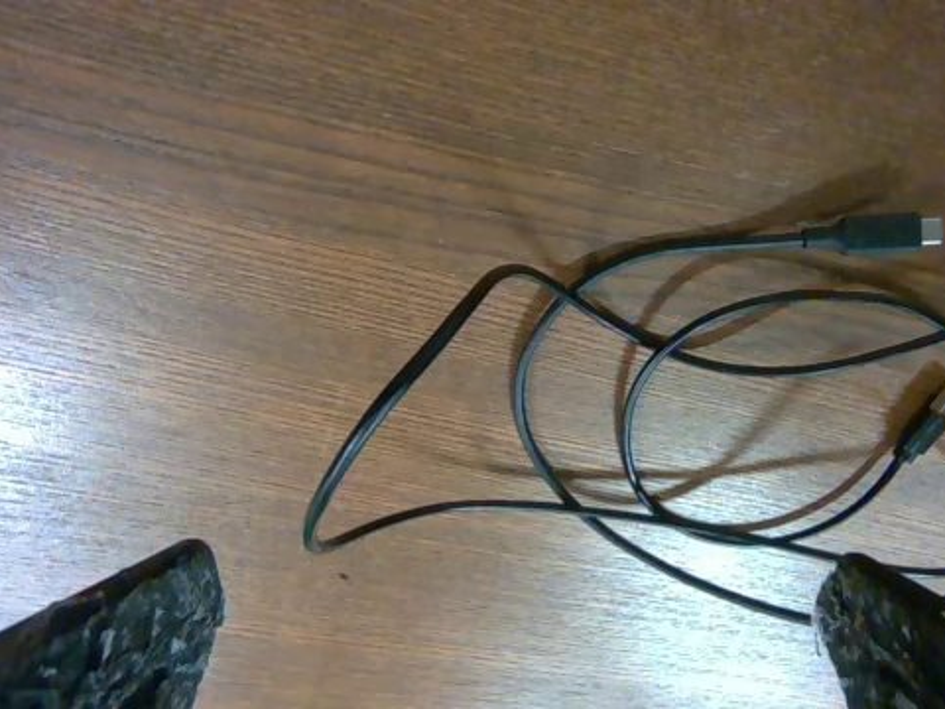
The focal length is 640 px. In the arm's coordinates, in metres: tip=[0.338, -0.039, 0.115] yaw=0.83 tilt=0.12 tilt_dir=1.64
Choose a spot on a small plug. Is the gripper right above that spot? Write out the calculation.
Small plug: at (934, 420)
Going straight down, the gripper lands at: (501, 321)
Offset right in the image ≈ 0.160 m
Offset up in the image ≈ -0.041 m
Image right, in the arm's axes = (cos(yaw), sin(yaw)) = (cos(0.83), sin(0.83)) = (0.675, 0.738)
Image up, in the arm's axes = (-sin(yaw), cos(yaw)) = (-0.738, 0.675)
Move = offset right * image right + offset up * image up = 0.160 * (0.675, 0.738) + (-0.041) * (-0.738, 0.675) = (0.138, 0.090) m
Goal = tip + move = (0.338, -0.039) + (0.138, 0.090) = (0.476, 0.051) m
Length of the move = sqrt(0.138^2 + 0.090^2) = 0.165 m
Lined up (within 0.02 m)? 0.165 >= 0.02, so no
